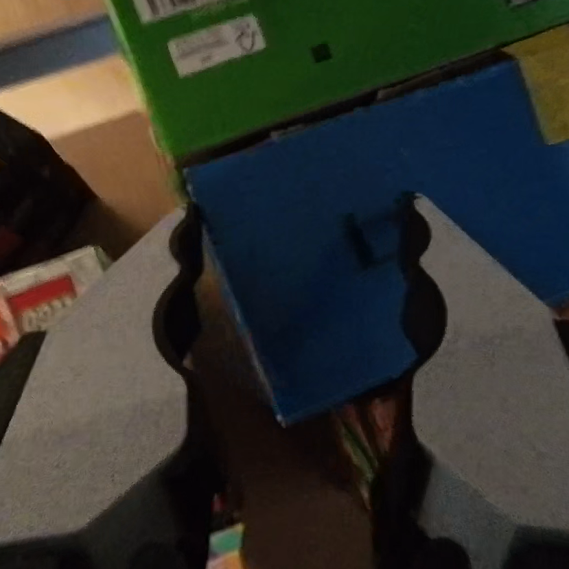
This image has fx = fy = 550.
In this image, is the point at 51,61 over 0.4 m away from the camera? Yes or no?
Yes

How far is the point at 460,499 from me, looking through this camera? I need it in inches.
The point at 460,499 has a depth from the camera of 2.7 in.

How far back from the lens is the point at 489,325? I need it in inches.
Relative to the camera, the point at 489,325 sits at a depth of 3.6 in.

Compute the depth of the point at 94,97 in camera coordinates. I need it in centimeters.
The camera sees the point at 94,97 at a depth of 51.4 cm.

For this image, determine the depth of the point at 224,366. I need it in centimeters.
Relative to the camera, the point at 224,366 sits at a depth of 37.2 cm.

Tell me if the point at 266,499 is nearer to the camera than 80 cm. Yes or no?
Yes

